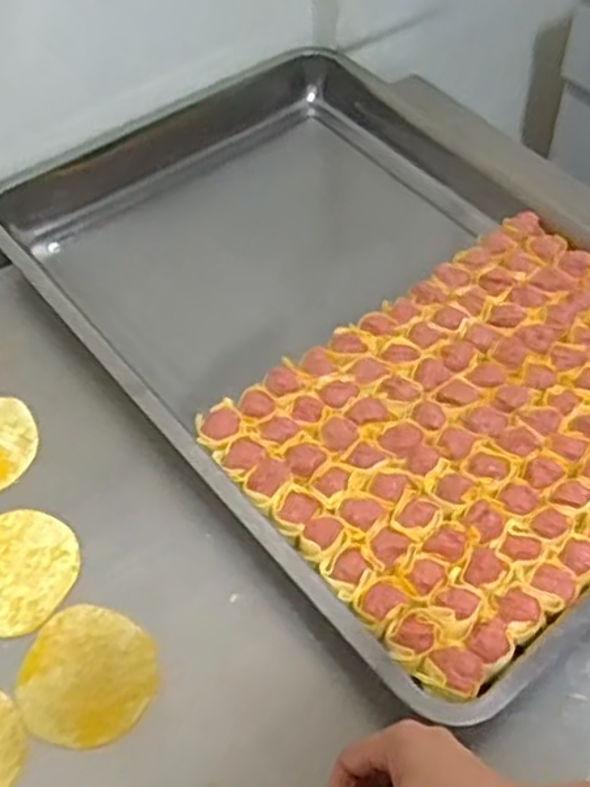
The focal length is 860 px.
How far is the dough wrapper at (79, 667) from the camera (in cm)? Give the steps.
Opposite edges: (18, 676), (161, 676)
True size ≈ 8.9 cm
Size in the image = 161 - 18 = 143 px
Distance from the camera = focal length * true size / size in the image = 860 * 8.9 / 143 = 53.5 cm
